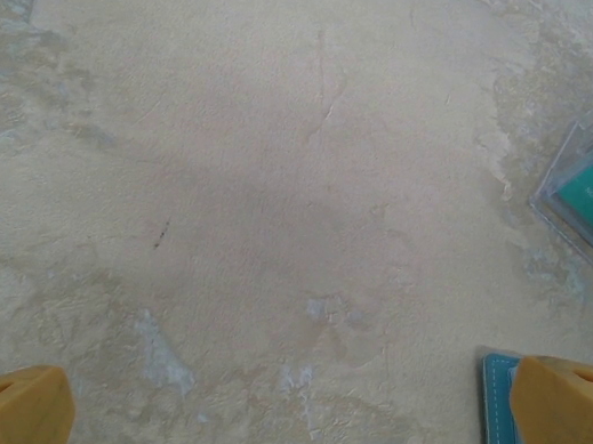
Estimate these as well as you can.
Question: Give me the range from the camera to the spot at pixel (421,364). No need to be exact.
Answer: approximately 0.20m

Question: What's the range from the camera to the spot at pixel (358,231)? No need to be exact.
Answer: approximately 0.22m

Question: Can you tell how far the spot at pixel (110,132) is from the camera? No need to be exact.
Answer: approximately 0.19m

